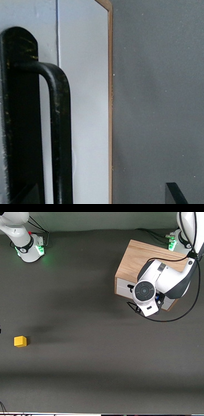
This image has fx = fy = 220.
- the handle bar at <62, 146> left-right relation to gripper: left
